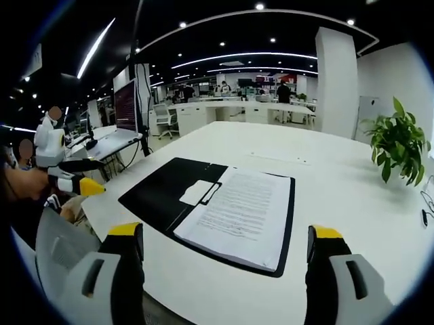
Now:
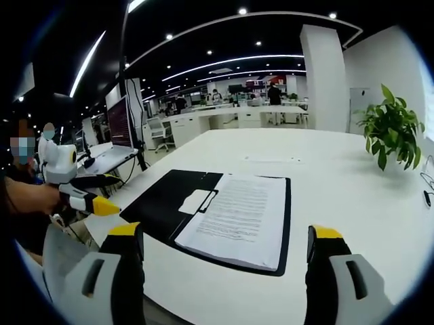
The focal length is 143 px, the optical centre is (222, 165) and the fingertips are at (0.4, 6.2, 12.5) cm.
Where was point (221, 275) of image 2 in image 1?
[220, 273]
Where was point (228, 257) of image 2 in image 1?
[229, 254]
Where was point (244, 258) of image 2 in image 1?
[245, 256]
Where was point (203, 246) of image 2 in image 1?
[203, 240]
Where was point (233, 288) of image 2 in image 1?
[231, 287]
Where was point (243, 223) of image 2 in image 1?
[245, 219]
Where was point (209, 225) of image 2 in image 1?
[210, 219]
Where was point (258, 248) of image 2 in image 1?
[259, 247]
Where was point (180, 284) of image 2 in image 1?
[176, 278]
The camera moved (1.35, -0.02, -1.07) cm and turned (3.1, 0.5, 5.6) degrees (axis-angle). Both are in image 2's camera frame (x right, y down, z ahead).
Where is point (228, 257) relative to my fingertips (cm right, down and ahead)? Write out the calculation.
Match in image 1: (229, 254)
Lens distortion: too large to triangulate
Depth by eye ≈ 22.1 cm
Right of the camera ≈ 1.1 cm
Down from the camera ≈ 16.6 cm
Offset = (right, down, depth) - fingertips = (1.1, 16.6, 22.1) - (0.4, 6.2, 12.5) = (0.7, 10.4, 9.6) cm
If I closed now, would that point be between the fingertips? no
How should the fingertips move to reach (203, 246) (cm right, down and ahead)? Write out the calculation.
Match in image 1: (203, 240)
Lens distortion: too large to triangulate
Depth by eye ≈ 25.0 cm
Right of the camera ≈ -3.7 cm
Down from the camera ≈ 16.0 cm
Offset = (right, down, depth) - fingertips = (-3.7, 16.0, 25.0) - (0.4, 6.2, 12.5) = (-4.1, 9.8, 12.5) cm
If I closed now, would that point be between the fingertips? no
